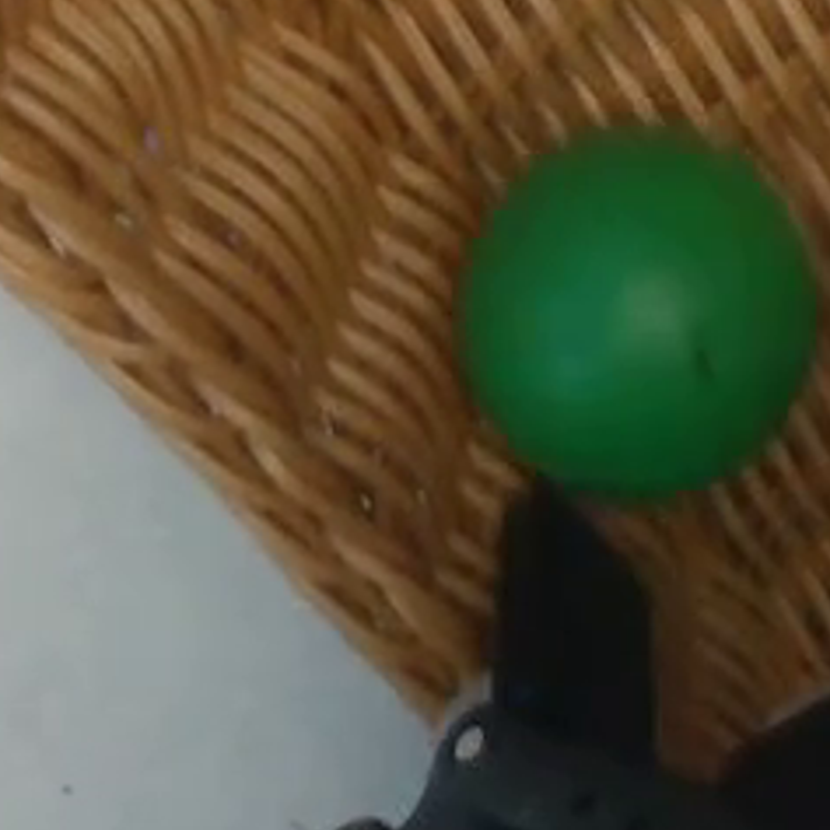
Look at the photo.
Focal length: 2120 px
i wonder if the ball is wider than 30 millimeters
A. No B. Yes
B. Yes

From the camera, how far is the ball?
A. 251 millimeters B. 428 millimeters
A. 251 millimeters

